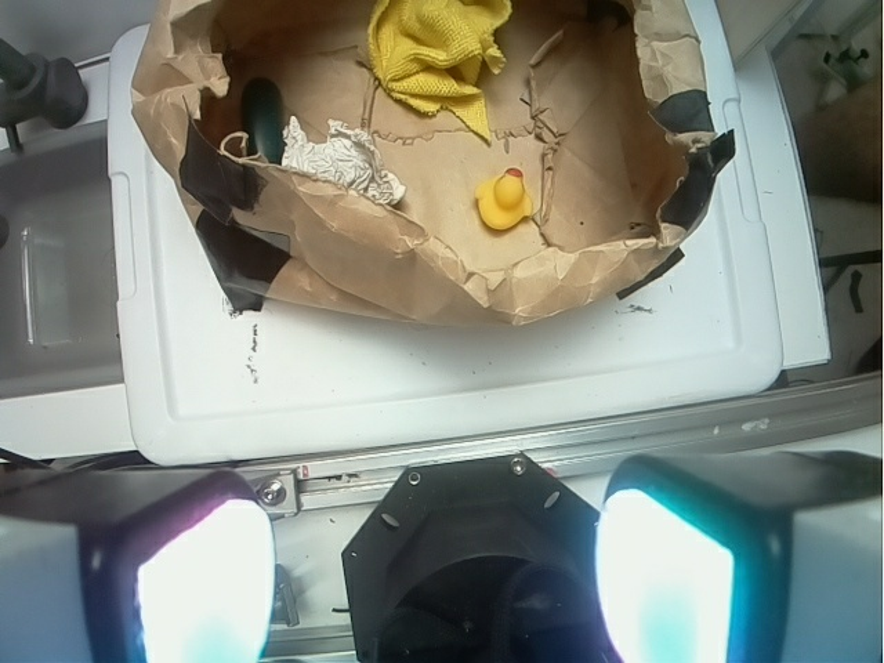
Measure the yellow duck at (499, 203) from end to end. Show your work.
Actual span ≈ 2.9 cm
Endpoints: (479, 215), (524, 190)
Span in the image = √((524 - 479)² + (215 - 190)²) = 51 px
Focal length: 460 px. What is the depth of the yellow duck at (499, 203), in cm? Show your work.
Depth = focal length × actual span / span in the image = 460 × 2.9 / 51 = 26.2 cm
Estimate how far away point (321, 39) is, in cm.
28.8
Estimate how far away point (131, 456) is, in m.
0.310
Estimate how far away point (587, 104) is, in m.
0.282
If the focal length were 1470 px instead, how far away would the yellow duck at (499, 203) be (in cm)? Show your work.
Depth = focal length × actual span / span in the image = 1470 × 2.9 / 51 = 83.6 cm
